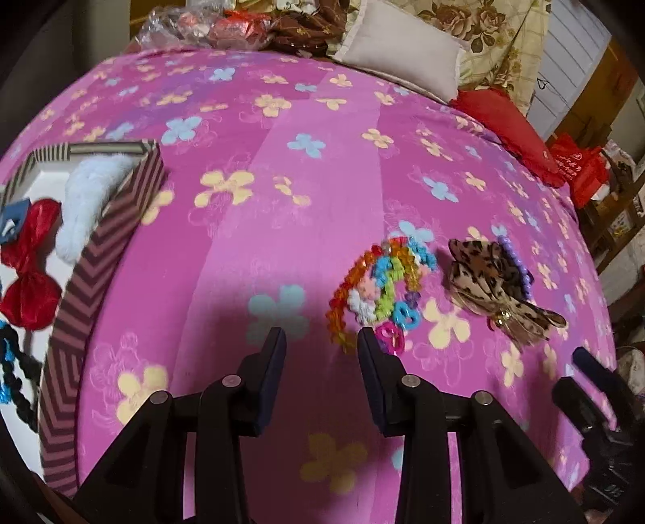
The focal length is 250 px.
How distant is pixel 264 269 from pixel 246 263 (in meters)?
0.01

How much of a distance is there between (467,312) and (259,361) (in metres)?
0.16

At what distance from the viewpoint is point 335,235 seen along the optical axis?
0.17m

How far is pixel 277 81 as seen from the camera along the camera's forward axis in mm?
296

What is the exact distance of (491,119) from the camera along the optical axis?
47.0cm

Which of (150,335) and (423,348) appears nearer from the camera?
(150,335)

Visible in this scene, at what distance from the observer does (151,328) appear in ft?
0.37

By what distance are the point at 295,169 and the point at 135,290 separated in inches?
6.05

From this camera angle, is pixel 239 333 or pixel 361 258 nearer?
pixel 239 333

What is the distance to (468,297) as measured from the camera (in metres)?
0.16

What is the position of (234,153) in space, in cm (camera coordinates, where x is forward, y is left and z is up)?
(19.0, 7.7, 10.2)

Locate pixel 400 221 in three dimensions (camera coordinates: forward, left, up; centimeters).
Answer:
(19.6, -6.4, 4.1)

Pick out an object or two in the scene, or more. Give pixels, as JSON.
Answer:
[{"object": "striped box", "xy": [100, 258]}, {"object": "red bow", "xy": [30, 262]}]

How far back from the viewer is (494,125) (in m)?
0.46

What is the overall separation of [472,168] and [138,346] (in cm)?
42.6

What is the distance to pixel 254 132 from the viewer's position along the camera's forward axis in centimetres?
21.1

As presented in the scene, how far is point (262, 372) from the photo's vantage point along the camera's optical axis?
8.0cm

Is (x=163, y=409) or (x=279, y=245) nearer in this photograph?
(x=163, y=409)
